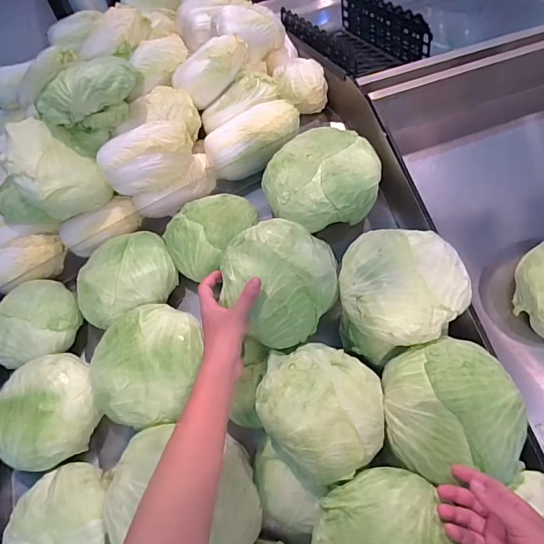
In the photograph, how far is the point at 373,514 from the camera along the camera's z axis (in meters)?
0.526

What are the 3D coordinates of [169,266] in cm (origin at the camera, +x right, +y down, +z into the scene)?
(-19.0, -1.1, 78.9)

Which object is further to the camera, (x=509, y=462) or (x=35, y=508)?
(x=35, y=508)

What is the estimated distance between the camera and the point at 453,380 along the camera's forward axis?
0.588m

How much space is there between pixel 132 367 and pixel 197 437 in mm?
256

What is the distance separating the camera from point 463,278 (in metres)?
0.623

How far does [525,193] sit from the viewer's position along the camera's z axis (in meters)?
0.864

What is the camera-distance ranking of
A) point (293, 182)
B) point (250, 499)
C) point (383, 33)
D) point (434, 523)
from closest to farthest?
point (434, 523)
point (250, 499)
point (293, 182)
point (383, 33)

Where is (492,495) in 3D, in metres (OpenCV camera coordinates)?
(0.248, 0.252, 0.483)

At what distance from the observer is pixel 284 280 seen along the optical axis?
605mm

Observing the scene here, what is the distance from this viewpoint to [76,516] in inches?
24.69

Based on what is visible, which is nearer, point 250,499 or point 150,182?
point 250,499

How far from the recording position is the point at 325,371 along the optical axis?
601mm

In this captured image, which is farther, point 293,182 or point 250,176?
point 250,176

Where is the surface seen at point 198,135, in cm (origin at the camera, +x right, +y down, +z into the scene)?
(-15.3, -28.3, 89.0)

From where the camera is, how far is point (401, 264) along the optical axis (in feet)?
2.022

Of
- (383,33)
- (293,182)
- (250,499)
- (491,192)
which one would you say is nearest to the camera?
(250,499)

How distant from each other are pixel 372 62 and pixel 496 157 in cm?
40.4

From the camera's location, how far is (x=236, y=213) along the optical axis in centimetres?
78.5

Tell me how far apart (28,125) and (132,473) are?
0.643 metres

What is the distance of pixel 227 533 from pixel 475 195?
2.418 ft

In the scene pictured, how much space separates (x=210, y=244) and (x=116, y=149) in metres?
0.242

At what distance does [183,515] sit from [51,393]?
0.407 meters
